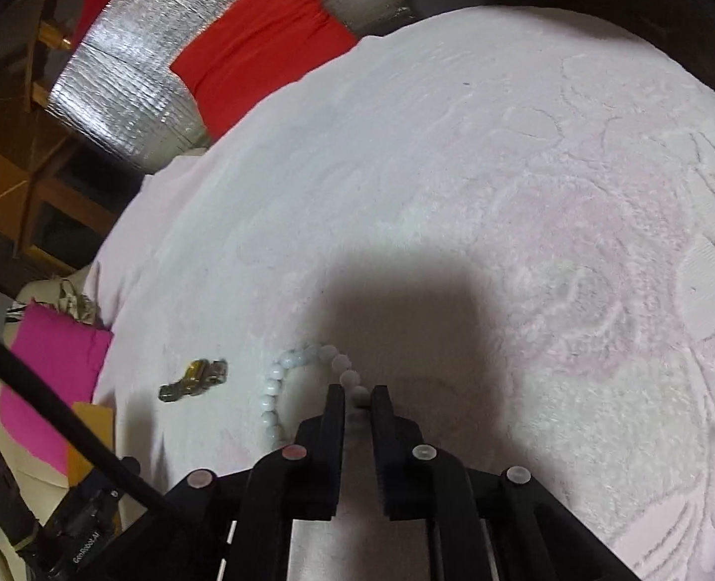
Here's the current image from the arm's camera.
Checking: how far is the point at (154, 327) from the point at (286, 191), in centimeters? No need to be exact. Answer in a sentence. The distance separating the point at (154, 327) and the point at (286, 191) is roughly 23cm.
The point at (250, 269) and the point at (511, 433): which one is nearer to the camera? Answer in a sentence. Depth-wise, of the point at (250, 269) and the point at (511, 433), the nearer is the point at (511, 433).
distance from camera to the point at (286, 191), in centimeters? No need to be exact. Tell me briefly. The point at (286, 191) is at a depth of 25cm.
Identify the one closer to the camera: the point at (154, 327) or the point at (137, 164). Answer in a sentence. Depth-wise, of the point at (154, 327) and the point at (137, 164), the nearer is the point at (154, 327).
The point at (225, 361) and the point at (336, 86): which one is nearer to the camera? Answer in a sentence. In the comparison between the point at (225, 361) and the point at (336, 86), the closer to the camera is the point at (225, 361).
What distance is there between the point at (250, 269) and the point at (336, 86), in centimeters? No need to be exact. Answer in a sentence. Measured point to point, the point at (250, 269) and the point at (336, 86) are 28cm apart.
